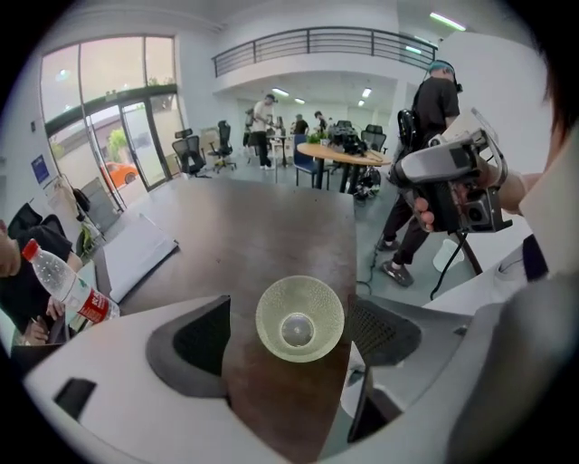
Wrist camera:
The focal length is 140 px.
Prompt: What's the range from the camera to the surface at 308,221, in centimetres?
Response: Somewhere near 35.7 centimetres.

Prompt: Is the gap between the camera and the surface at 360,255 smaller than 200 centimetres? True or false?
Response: true

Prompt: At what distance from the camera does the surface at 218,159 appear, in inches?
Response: Roughly 124.8 inches.

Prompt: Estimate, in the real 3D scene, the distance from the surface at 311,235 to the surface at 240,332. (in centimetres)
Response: About 23.9 centimetres, straight-line.

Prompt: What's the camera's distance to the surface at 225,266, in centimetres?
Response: Depth: 25.0 centimetres.

